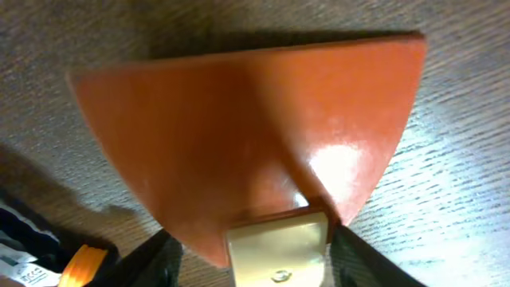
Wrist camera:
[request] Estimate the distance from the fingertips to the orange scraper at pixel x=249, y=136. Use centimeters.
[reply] 4 cm
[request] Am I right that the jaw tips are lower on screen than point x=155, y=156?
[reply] yes
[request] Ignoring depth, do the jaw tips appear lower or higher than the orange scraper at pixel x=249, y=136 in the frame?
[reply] lower
